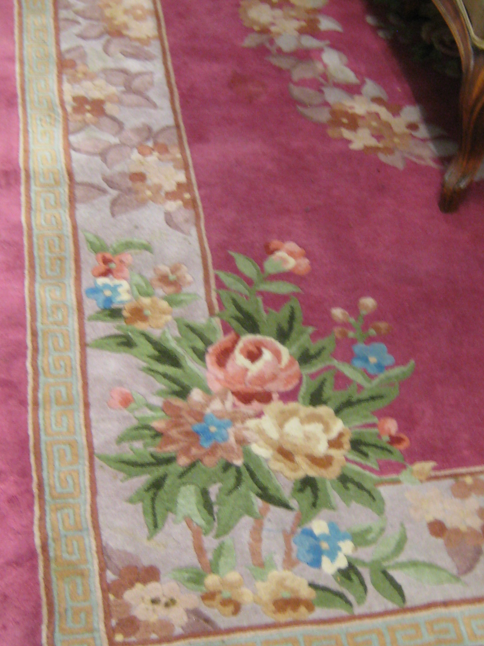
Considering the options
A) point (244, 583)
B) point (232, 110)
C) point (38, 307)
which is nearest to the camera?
point (244, 583)

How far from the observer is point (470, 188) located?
1695 millimetres

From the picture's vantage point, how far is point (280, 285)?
149 cm

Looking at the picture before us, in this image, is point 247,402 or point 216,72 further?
point 216,72

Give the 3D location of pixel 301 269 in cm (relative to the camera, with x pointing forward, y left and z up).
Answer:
(152, -10, 9)

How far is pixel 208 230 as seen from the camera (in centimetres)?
156

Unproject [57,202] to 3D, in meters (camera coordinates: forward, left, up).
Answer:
(1.58, 0.31, 0.20)

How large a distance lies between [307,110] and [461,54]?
0.34 m

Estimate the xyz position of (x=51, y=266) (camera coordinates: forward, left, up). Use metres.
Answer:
(1.49, 0.30, 0.09)

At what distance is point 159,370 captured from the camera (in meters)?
1.38

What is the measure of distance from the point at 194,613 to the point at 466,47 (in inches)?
39.3

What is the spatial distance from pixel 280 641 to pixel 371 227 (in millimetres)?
754

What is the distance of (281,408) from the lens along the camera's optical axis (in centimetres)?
135

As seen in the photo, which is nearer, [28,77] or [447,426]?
[447,426]

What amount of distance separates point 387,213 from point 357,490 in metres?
0.56

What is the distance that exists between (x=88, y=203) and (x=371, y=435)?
64 cm

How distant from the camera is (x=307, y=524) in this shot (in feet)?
4.05

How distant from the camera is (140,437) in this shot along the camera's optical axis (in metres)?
1.30

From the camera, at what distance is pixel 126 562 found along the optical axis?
1.18 metres

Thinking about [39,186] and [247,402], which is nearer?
[247,402]

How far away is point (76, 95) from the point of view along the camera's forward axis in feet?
5.76

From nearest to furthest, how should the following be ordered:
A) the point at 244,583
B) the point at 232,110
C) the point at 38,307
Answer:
1. the point at 244,583
2. the point at 38,307
3. the point at 232,110

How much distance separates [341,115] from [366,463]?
30.5 inches
